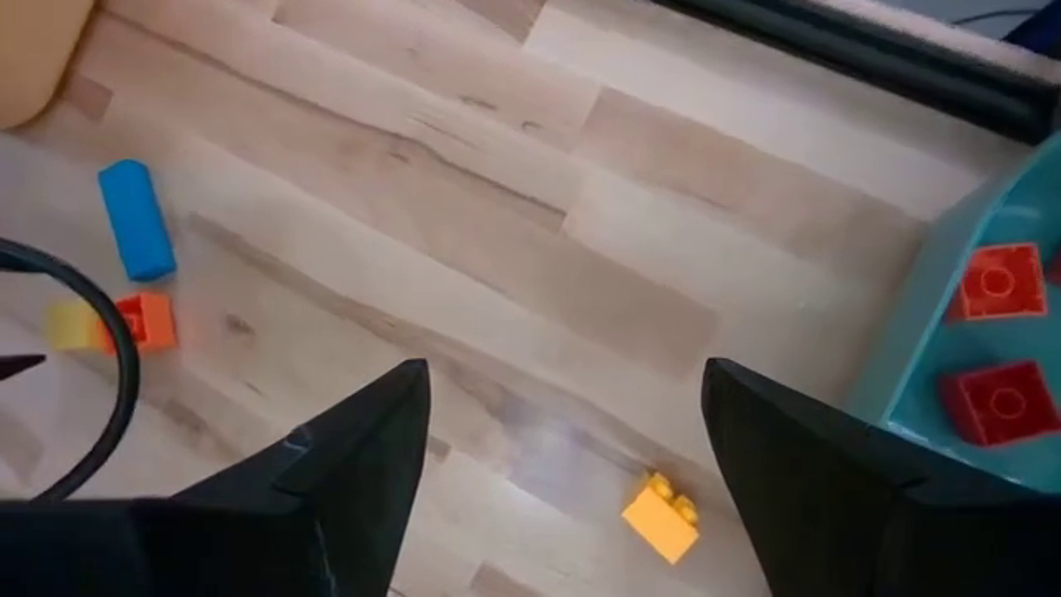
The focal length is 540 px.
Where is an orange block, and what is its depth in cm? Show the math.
Position in the image: (1000, 291)
Edges: (993, 246), (997, 317)
Size in pixels = √((997 - 993)² + (317 - 246)²) = 71 px
Real size ≈ 3.2 cm
Distance from the camera = focal length × real size / size in pixels = 540 × 3.2 / 71 = 24.3 cm
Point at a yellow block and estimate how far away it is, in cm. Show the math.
Position in the image: (660, 514)
Edges: (638, 493), (692, 543)
Size in pixels = √((692 - 638)² + (543 - 493)²) = 74 px
Real size ≈ 3.2 cm
Distance from the camera = focal length × real size / size in pixels = 540 × 3.2 / 74 = 23.4 cm
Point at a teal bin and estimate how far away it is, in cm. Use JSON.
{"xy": [978, 218], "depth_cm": 19.9}
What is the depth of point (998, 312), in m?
0.239
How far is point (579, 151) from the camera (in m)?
0.303
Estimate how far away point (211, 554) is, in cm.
4.2
